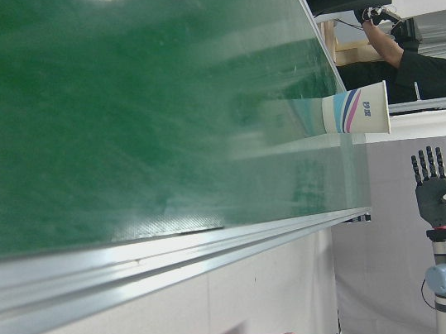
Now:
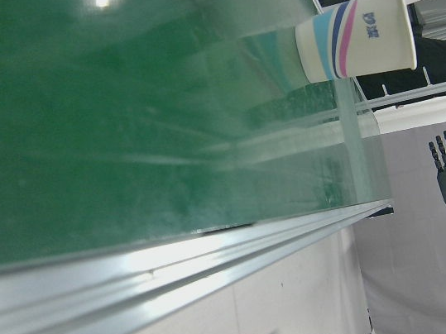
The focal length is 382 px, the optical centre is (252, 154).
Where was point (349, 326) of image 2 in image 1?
[317, 325]
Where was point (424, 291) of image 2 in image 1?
[393, 297]
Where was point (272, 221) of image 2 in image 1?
[243, 225]
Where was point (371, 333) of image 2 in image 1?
[338, 333]
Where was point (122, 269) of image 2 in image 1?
[117, 257]
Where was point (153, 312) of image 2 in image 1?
[136, 292]
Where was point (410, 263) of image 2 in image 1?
[383, 269]
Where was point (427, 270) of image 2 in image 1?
[397, 278]
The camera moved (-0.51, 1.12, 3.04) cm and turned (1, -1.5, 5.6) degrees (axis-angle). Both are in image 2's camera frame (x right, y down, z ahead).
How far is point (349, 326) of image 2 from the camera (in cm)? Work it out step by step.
In image 1: (317, 325)
Lens distortion: small
Corrected for the turn = (317, 325) rotated by (-1, 1.5, -5.6) degrees = (345, 326)
Parallax in x = 345 - 349 = -4 px, too small to triangulate
Depth ≈ 118.3 cm
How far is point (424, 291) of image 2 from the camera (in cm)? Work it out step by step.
In image 1: (393, 297)
Lens distortion: small
Corrected for the turn = (393, 297) rotated by (-1, 1.5, -5.6) degrees = (419, 291)
Parallax in x = 419 - 424 = -5 px, too small to triangulate
Depth ≈ 147.7 cm
